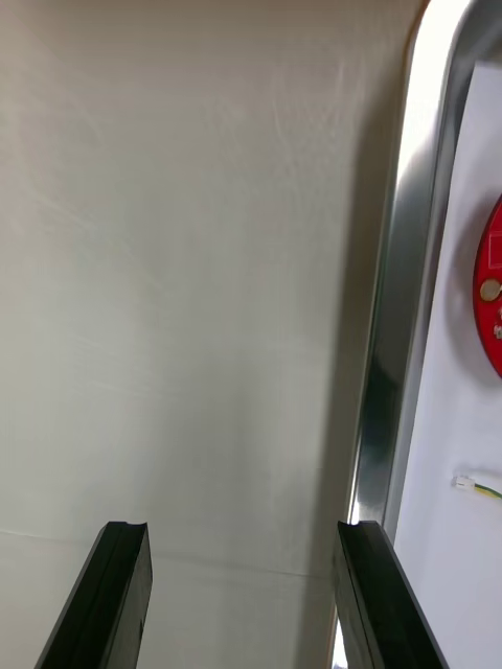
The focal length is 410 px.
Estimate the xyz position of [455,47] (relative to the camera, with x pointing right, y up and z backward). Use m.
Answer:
(0.062, 0.083, -0.118)

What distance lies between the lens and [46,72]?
0.453 ft

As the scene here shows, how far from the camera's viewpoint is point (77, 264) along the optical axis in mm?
151

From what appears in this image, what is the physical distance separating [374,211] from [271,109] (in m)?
0.05

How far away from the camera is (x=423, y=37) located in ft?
0.38

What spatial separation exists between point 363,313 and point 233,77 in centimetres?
8.9

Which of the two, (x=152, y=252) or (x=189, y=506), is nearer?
(x=152, y=252)

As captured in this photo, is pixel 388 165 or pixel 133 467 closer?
pixel 388 165

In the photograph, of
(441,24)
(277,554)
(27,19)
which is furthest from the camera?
(277,554)

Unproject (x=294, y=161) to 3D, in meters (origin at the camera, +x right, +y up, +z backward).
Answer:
(0.017, 0.057, -0.136)

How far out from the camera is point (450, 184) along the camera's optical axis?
0.432 ft

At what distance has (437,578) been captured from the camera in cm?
16.4

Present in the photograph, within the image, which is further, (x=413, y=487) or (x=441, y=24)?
(x=413, y=487)

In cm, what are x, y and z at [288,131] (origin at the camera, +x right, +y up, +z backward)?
(1.5, 6.6, -13.4)

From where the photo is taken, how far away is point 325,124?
0.13 meters

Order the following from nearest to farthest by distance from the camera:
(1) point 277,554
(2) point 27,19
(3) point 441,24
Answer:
(3) point 441,24, (2) point 27,19, (1) point 277,554

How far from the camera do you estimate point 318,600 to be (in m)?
0.17

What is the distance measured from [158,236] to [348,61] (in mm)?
83

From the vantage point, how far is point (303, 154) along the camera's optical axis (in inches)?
5.33

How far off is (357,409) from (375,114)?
0.10m

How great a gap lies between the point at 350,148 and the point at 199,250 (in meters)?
0.06

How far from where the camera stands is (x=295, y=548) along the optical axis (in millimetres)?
168

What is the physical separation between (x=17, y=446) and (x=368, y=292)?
0.505 ft
